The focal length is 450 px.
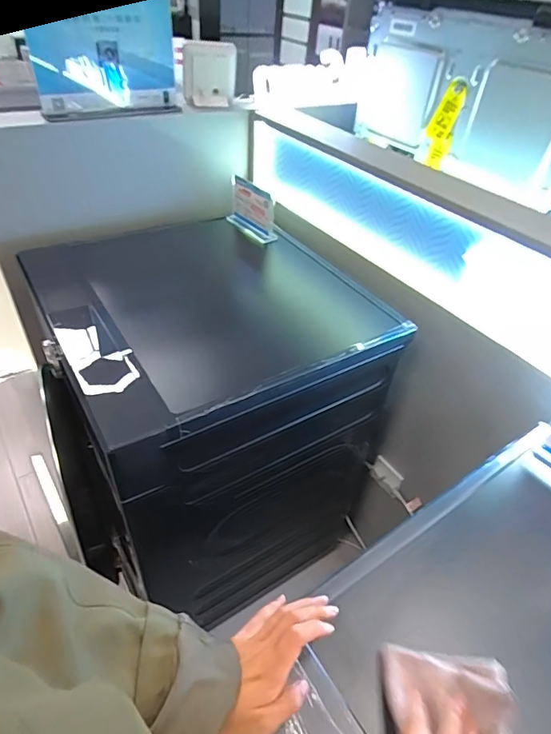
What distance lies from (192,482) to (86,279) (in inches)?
24.17

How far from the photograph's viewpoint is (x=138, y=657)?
34.8 centimetres

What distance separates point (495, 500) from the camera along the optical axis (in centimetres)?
57.3

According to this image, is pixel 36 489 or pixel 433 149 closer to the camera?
pixel 433 149

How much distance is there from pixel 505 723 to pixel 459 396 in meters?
0.748

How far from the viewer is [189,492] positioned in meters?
0.735

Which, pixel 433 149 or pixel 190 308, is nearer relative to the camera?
pixel 433 149

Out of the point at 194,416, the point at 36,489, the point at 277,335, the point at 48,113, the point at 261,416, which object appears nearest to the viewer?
the point at 194,416

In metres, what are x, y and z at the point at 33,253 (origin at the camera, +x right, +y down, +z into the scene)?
(-0.558, -0.260, 1.034)

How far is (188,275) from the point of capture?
3.672 ft

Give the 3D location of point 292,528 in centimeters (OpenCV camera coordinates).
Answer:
(4.2, 40.2, 112.0)

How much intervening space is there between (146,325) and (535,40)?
3.366 feet

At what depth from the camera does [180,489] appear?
0.709 m

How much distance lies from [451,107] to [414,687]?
1.064 m

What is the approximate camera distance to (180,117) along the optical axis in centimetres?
116.9

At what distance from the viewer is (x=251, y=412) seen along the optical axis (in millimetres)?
684

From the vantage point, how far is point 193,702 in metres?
0.335

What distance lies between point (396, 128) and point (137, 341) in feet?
3.098

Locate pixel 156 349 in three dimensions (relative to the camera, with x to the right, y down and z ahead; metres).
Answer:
(-0.338, -0.051, 1.271)

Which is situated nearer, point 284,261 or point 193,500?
point 193,500

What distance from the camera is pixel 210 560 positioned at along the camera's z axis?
0.943 m

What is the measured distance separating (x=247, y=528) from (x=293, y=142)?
90.3 cm

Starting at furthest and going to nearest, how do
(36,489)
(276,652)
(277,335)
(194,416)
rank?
1. (36,489)
2. (277,335)
3. (194,416)
4. (276,652)
